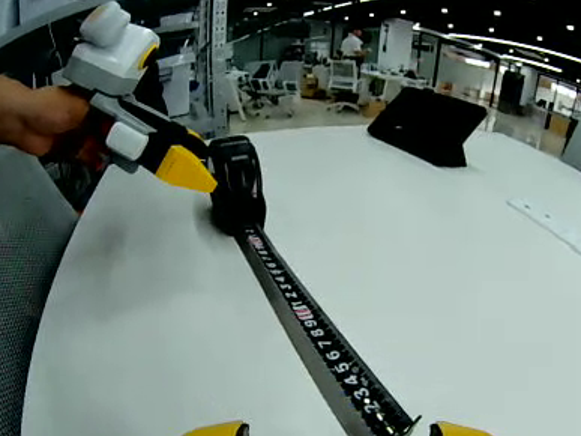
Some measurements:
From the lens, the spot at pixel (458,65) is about 174.9 inches away.
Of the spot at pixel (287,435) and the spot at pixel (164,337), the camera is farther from the spot at pixel (164,337).
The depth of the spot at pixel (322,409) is 5.8 inches.
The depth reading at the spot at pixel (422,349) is 6.9 inches.
